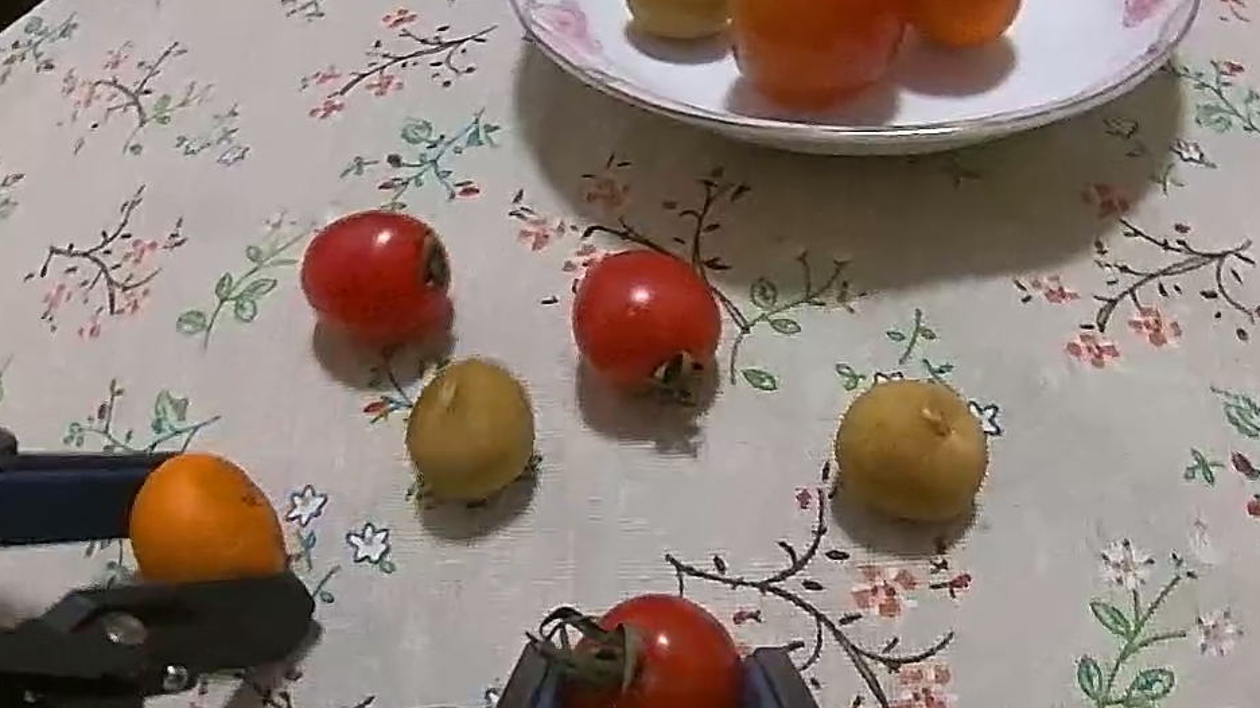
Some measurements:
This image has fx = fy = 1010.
To grasp the small tan round fruit at (912,454), the gripper must open about 3 cm.
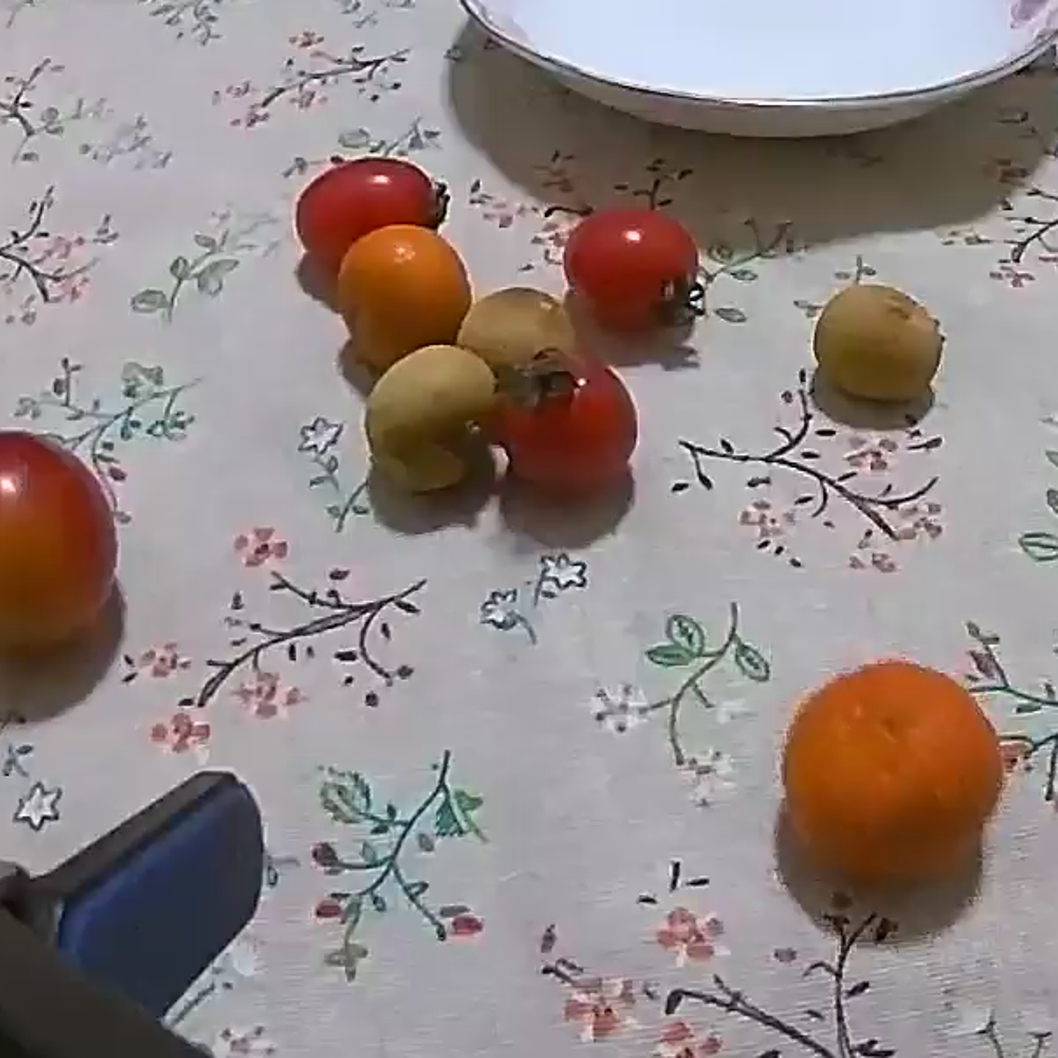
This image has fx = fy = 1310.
To grasp the small orange at (894,769), the gripper must open about 3 cm.
